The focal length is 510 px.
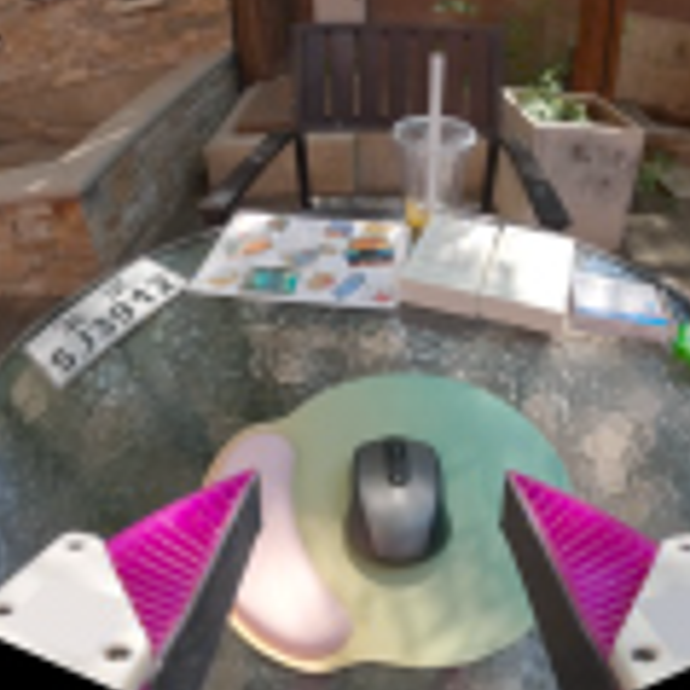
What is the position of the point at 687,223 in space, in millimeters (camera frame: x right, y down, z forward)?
(1572, -528, 1902)

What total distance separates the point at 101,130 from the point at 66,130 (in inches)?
71.33

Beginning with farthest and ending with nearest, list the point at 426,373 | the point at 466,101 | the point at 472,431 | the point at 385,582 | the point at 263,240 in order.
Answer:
the point at 466,101 → the point at 263,240 → the point at 426,373 → the point at 472,431 → the point at 385,582

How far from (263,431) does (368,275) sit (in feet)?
0.68

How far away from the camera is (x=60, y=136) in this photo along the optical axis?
3.05 metres

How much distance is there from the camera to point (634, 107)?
8.809ft

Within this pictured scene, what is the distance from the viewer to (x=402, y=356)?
418 millimetres

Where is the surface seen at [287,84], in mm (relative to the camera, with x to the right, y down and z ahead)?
(-346, -1454, 2577)

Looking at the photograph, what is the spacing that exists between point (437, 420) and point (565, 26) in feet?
10.98

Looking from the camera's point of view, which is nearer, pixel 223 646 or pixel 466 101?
pixel 223 646

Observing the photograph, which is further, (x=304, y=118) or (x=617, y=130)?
(x=617, y=130)

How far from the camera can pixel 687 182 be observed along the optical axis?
7.185 ft

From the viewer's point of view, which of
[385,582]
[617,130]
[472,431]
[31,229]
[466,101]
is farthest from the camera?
[31,229]

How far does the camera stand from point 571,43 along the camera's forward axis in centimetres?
266.2

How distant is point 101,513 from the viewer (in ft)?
1.04

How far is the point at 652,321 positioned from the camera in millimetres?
404

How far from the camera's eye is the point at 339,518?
12.26 inches

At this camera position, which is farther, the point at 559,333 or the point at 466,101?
the point at 466,101

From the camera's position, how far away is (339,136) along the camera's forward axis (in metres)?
2.02

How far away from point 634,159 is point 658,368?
148.0 cm

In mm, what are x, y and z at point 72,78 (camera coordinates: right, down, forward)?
(-1956, -1792, 2803)

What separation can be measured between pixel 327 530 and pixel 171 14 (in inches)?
128.54

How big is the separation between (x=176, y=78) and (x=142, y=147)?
767 millimetres
